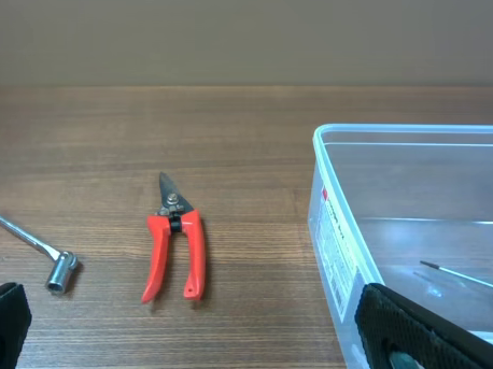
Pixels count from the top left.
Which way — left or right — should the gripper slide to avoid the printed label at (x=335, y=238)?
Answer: left
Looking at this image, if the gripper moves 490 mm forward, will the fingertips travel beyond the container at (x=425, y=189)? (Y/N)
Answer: Y
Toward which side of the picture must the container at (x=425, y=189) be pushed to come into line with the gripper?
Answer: left
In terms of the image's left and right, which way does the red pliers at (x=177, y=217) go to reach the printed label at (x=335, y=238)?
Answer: right
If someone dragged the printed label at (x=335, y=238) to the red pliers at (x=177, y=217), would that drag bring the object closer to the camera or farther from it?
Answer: farther
